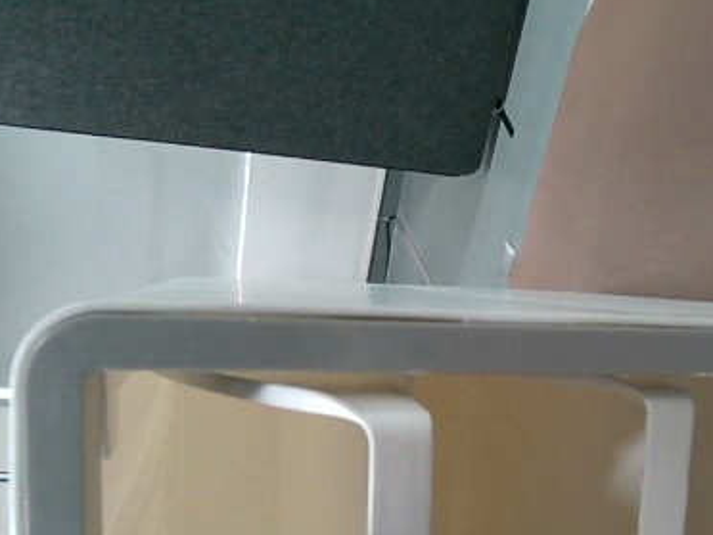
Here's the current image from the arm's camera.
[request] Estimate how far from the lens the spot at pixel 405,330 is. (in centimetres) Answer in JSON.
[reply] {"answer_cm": 14.4}
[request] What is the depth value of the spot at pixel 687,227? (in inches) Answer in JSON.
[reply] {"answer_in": 16.7}
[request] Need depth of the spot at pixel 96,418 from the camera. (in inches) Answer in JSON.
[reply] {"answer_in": 5.5}
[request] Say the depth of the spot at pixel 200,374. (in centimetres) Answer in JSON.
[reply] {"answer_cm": 15.2}
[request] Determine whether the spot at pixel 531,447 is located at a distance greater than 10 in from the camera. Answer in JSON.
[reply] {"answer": false}
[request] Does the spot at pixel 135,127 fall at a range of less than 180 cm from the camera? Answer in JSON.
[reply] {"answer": false}
